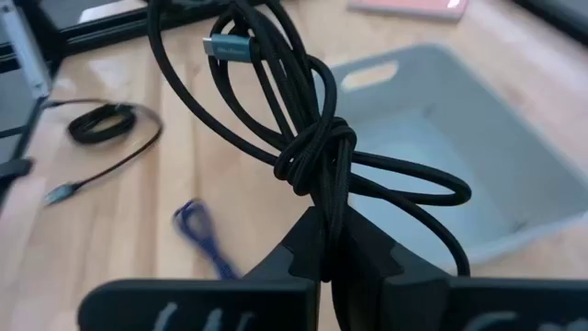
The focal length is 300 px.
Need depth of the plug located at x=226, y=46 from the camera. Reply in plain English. The distance between the lens and the plug located at x=226, y=46 is 11.4cm.
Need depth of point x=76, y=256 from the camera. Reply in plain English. The distance between the lens and point x=76, y=256 is 28.1cm.
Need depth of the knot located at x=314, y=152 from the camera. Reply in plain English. The distance between the lens and the knot located at x=314, y=152 is 10.1cm.
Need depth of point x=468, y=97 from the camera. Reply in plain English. The distance between the lens and point x=468, y=97 is 25.7cm.
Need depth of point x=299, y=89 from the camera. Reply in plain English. The distance between the lens and point x=299, y=89 is 10.9cm.
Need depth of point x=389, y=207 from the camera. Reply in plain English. The distance between the lens and point x=389, y=207 is 26.6cm.
